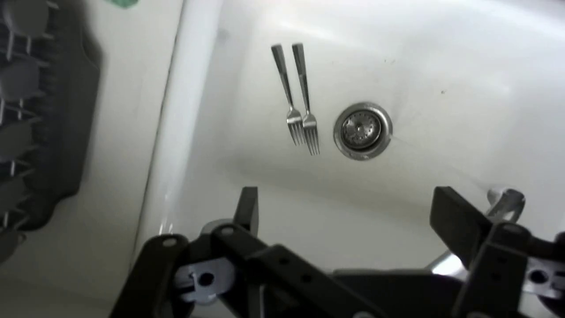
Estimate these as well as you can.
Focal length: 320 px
Between the surface at (450, 297) and the spout near (506, 206), the one closer to the camera is the surface at (450, 297).
Of the sink near (410, 66) and the surface at (328, 241), the lower depth value goes to the sink near (410, 66).
The distance from the surface at (167, 39) to the surface at (450, 297) is 16.1 inches.
The image puts the surface at (483, 141) at a depth of 25.0 inches.
The estimated distance from the sink near (410, 66) to the surface at (483, 141) is 8.3 inches.
Straight-line distance, the spout near (506, 206) to the surface at (328, 241): 16.7 inches.
In this image, the depth of the surface at (167, 39) is roughly 15.7 inches.
The actual distance between the surface at (438, 153) and the surface at (119, 300) is close to 26.3 inches.
